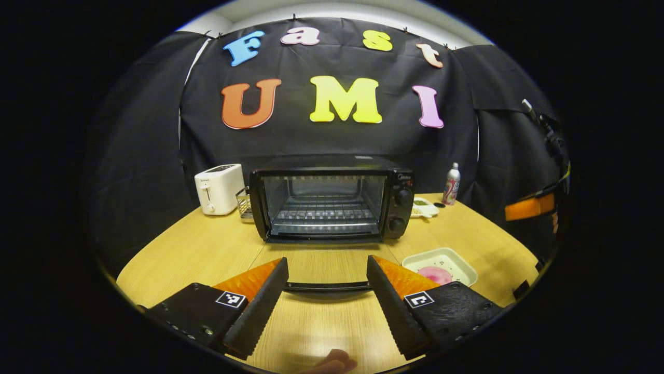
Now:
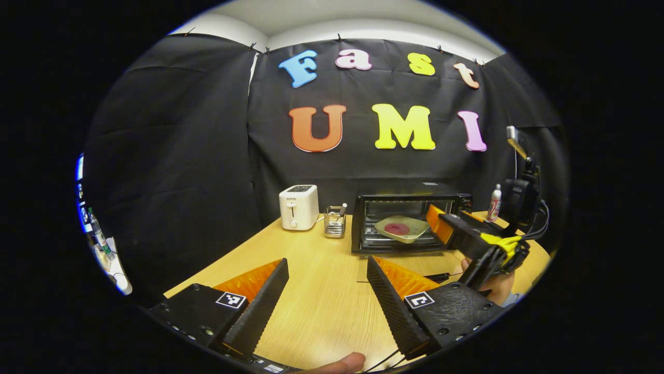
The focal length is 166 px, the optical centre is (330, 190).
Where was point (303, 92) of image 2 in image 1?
[240, 70]
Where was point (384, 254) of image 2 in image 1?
[301, 245]
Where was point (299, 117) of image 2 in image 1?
[230, 94]
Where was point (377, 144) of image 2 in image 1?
[312, 117]
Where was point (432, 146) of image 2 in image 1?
[378, 120]
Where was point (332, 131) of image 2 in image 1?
[263, 105]
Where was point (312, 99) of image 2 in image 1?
[248, 76]
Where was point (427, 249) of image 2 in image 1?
[356, 238]
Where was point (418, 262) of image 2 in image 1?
[342, 255]
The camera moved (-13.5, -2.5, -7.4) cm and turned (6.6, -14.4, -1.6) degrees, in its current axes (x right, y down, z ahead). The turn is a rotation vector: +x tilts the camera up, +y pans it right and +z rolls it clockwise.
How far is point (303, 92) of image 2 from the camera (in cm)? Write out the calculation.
Match in image 1: (240, 70)
Lens distortion: too large to triangulate
Depth ≈ 77.6 cm
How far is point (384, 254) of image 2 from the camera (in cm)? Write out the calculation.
Match in image 1: (301, 245)
Lens distortion: too large to triangulate
Depth ≈ 41.4 cm
